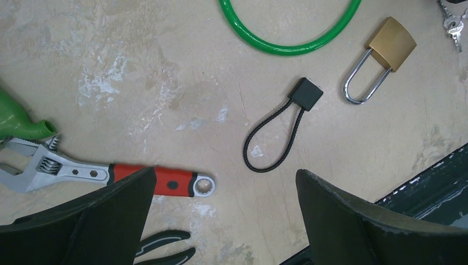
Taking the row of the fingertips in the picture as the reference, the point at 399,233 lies below it.
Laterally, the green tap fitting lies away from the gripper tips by 23 centimetres to the left.
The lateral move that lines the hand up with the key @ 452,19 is 31 centimetres to the right.
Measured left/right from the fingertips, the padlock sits 21 centimetres to the right.
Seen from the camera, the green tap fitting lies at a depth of 26 centimetres.
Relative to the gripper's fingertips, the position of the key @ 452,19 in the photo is higher.
